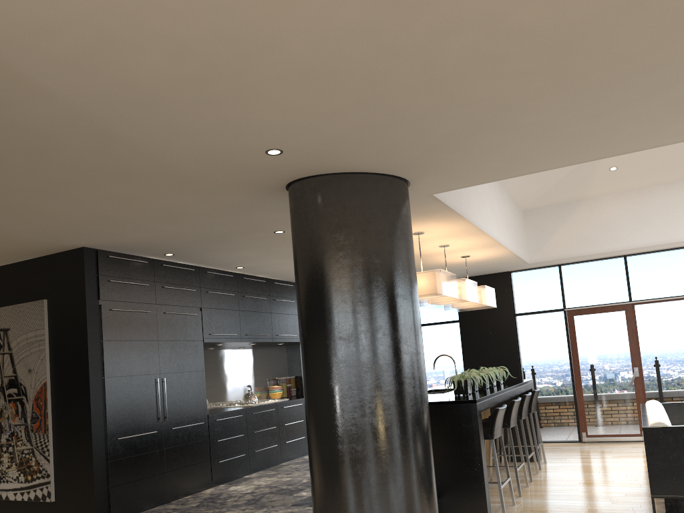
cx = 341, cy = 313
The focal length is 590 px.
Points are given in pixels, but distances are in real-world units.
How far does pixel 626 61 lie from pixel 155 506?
5374 millimetres

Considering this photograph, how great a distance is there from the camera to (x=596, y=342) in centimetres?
885

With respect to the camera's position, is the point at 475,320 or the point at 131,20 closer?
the point at 131,20

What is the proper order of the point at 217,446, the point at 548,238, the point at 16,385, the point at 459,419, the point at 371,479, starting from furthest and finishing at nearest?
the point at 548,238, the point at 217,446, the point at 16,385, the point at 459,419, the point at 371,479

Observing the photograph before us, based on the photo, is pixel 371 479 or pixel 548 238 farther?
pixel 548 238

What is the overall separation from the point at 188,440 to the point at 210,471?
0.51 meters

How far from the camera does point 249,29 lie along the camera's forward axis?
221 centimetres

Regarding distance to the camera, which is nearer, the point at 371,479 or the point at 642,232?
the point at 371,479

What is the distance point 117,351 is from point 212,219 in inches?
67.8

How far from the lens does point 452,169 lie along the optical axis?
4059 mm

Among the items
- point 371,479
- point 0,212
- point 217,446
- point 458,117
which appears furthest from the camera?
point 217,446

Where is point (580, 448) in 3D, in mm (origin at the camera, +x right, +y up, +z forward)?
(3404, -1932, 8406)

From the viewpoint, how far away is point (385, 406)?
384 cm

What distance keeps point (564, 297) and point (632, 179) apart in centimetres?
199

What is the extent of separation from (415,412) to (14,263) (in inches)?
171

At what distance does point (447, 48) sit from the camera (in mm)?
2462

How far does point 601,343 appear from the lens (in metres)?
8.81

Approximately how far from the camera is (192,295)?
6636 millimetres

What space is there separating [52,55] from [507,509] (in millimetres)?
5041

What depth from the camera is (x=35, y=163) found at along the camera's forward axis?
3335 mm

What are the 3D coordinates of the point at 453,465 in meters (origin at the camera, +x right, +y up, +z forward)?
(0.97, -1.33, 5.15)

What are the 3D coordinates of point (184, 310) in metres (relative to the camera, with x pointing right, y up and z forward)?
(-1.73, 0.02, 6.49)

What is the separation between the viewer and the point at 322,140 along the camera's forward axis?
11.0ft
